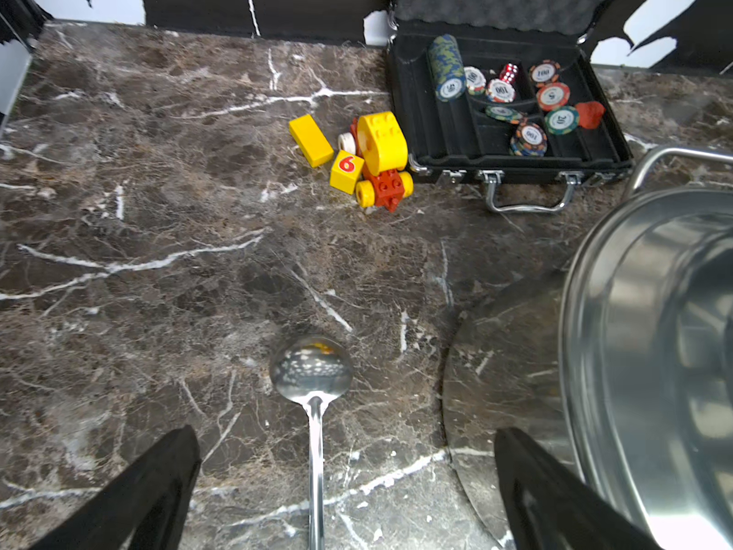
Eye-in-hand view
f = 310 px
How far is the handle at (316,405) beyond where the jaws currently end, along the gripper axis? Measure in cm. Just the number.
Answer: 10.8
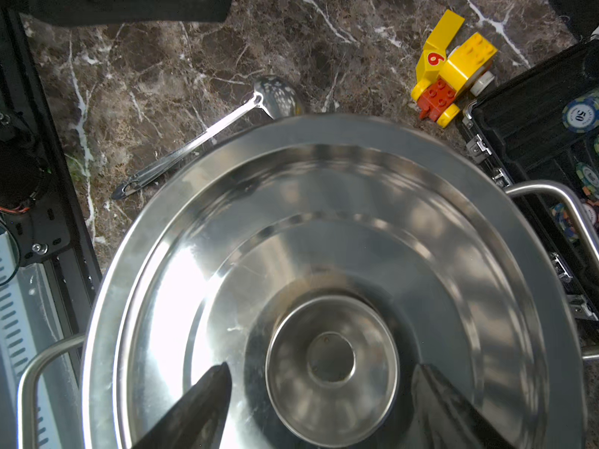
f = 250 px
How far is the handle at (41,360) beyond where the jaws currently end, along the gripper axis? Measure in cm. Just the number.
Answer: 2.6
